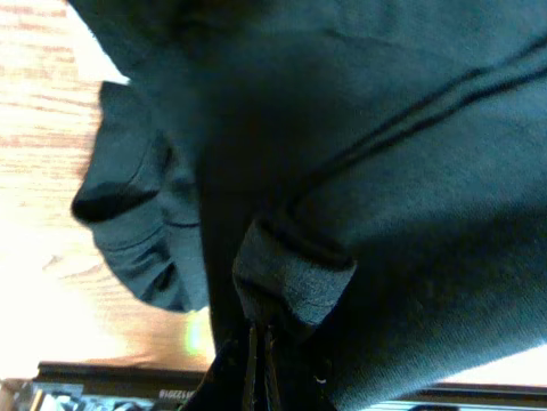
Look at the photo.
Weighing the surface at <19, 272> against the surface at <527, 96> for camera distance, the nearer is the surface at <527, 96>.
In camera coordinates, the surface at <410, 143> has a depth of 13 centimetres.
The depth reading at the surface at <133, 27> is 11 centimetres.
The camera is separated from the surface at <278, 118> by 13 centimetres.
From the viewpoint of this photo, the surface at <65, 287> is 25 centimetres away.
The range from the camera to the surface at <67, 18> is 11 centimetres.
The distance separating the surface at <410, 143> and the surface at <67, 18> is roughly 12 centimetres.
